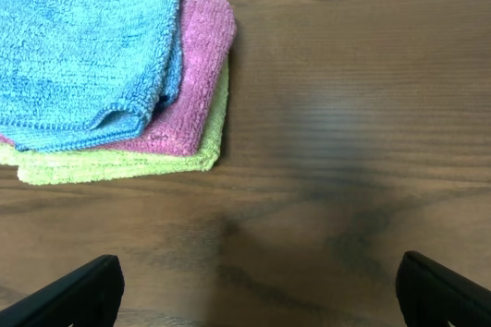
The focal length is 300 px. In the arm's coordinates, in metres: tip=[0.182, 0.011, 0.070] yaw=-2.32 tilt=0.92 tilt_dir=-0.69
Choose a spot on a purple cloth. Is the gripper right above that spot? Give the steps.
Purple cloth: pixel (170, 138)
Where the gripper would land: (262, 286)
Error right in the image ≈ -0.050 m
Error up in the image ≈ 0.075 m
Image right, in the arm's axes = (cos(yaw), sin(yaw)) = (cos(-2.32), sin(-2.32)) = (-0.681, -0.732)
Image up, in the arm's axes = (-sin(yaw), cos(yaw)) = (0.732, -0.681)
Move = error right × image right + error up × image up = -0.050 × (-0.681, -0.732) + 0.075 × (0.732, -0.681) = (0.089, -0.014) m
New position = tip + move = (0.182, 0.011) + (0.089, -0.014) = (0.271, -0.003) m
Distance to move = √(0.089² + (-0.014)²) = 0.090 m
Lined up (within 0.02 m)? 0.090 ≥ 0.02, so no
